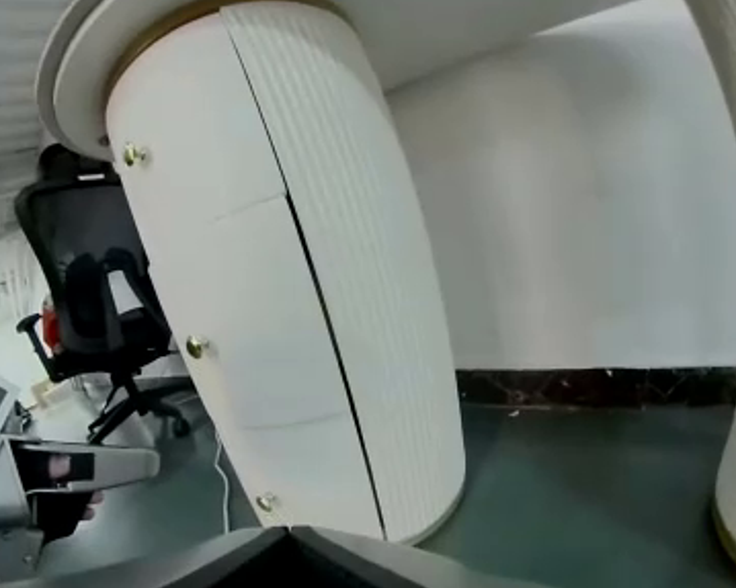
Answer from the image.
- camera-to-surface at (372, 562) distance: 2.6 in
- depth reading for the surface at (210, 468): 25.3 in
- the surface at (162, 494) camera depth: 21.7 in
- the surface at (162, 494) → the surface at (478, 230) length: 37.3 in
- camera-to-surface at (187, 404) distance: 43.6 in
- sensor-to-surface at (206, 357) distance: 11.6 in
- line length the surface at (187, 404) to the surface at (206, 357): 42.5 in
